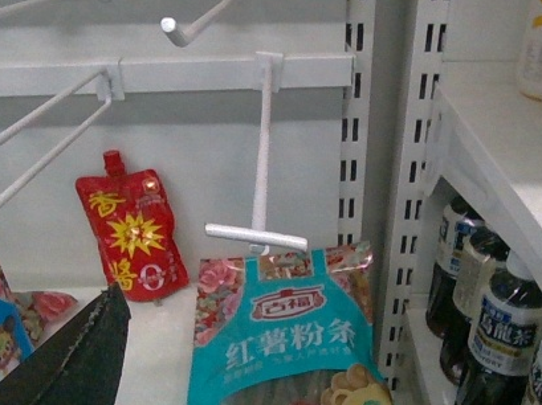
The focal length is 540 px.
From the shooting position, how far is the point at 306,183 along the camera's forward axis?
590 millimetres

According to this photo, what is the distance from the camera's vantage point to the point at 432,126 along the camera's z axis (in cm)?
53.9

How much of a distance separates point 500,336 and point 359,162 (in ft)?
0.774

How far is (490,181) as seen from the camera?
378mm

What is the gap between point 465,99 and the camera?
0.484 meters

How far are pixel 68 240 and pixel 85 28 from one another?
0.812 ft

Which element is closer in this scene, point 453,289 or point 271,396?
point 271,396

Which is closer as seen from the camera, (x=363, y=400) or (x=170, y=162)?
(x=363, y=400)

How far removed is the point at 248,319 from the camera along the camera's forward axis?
0.542m

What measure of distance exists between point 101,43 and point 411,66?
295 mm

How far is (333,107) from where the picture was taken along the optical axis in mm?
545

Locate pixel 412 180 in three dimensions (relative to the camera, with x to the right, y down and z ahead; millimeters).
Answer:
(158, -25, 590)

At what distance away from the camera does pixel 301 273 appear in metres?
0.606

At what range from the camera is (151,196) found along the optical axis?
0.572 m

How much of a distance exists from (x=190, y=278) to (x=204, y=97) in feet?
0.732

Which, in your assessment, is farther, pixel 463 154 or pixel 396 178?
pixel 396 178

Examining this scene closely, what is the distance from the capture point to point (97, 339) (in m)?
0.086

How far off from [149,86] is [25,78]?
0.109 meters

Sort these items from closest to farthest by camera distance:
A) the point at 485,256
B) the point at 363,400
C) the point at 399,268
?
the point at 363,400
the point at 485,256
the point at 399,268

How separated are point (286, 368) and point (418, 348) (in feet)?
0.749

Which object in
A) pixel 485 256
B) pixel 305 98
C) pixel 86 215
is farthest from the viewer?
pixel 86 215

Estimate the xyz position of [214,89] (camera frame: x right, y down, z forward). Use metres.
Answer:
(-0.052, -0.105, 0.493)

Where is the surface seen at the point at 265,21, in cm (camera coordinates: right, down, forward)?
(-0.5, -16.7, 48.7)
